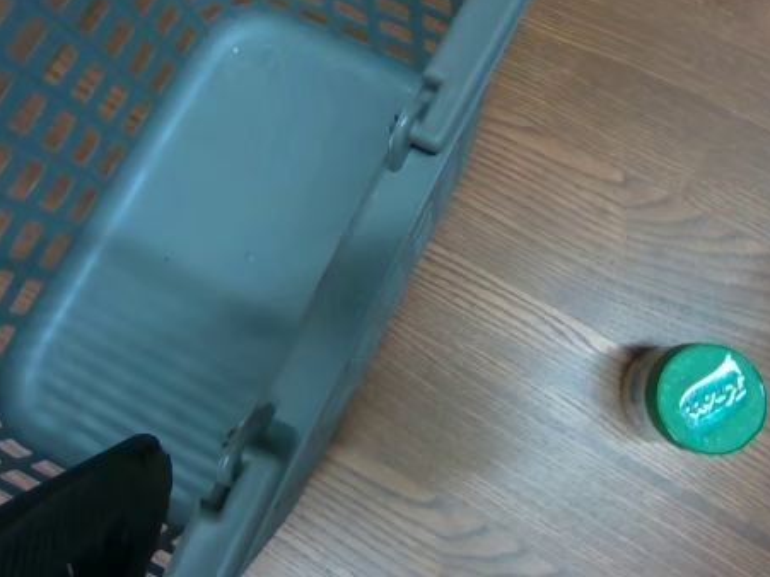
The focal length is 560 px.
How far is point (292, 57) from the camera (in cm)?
45.2
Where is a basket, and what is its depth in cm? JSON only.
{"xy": [198, 118], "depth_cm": 44.4}
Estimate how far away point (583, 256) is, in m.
0.43
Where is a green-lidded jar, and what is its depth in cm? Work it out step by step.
Position in the image: (692, 386)
Endpoints: (695, 343), (695, 451)
Apparent size = 451 - 343 = 108 px
True size: about 6.2 cm
Depth = focal length * true size / apparent size = 560 * 6.2 / 108 = 32.1 cm
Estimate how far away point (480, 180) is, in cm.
44.1
